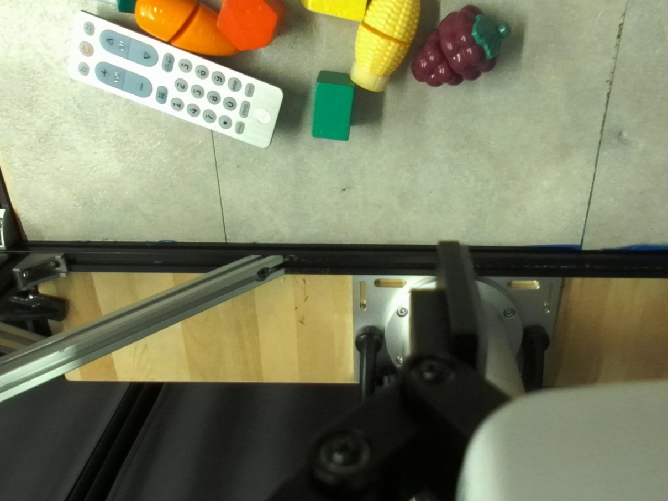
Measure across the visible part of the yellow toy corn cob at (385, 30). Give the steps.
Physical span ≈ 3.4 cm
Endpoints: (363, 21), (410, 42)
Span in pixels = √((410 - 363)² + (42 - 21)²) = 51 px
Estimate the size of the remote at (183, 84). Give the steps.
Physical span ≈ 14.9 cm
Endpoints: (72, 42), (276, 120)
Span in pixels = √((276 - 72)² + (120 - 42)²) = 218 px
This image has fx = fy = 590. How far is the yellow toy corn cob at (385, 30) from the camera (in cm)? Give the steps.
Depth = focal length · physical span / span in pixels = 590 · 3.4 / 51 = 39.3 cm
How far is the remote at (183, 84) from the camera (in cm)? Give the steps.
Depth = focal length · physical span / span in pixels = 590 · 14.9 / 218 = 40.3 cm
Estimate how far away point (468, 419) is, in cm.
9.5
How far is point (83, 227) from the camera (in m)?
0.50
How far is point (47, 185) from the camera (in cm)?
48.4
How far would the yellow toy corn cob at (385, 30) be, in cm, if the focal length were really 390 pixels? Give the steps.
Depth = focal length · physical span / span in pixels = 390 · 3.4 / 51 = 26.0 cm
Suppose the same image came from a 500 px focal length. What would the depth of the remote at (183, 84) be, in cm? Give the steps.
Depth = focal length · physical span / span in pixels = 500 · 14.9 / 218 = 34.2 cm
